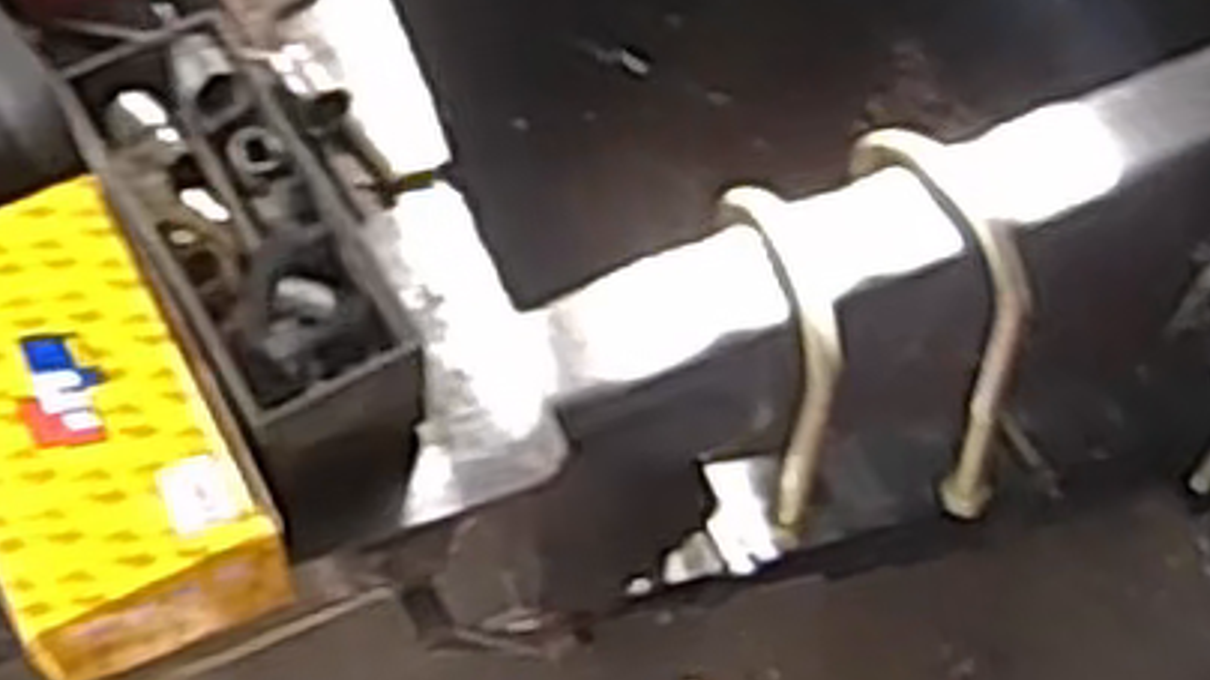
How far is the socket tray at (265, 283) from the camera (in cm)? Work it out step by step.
Opposite edges: (126, 29), (377, 516)
Physical size ≈ 24.2 cm
Apparent size = √((377 - 126)² + (516 - 29)²) = 548 px
Focal length ≈ 1970 px
Depth = focal length · physical size / apparent size = 1970 · 24.2 / 548 = 87.0 cm
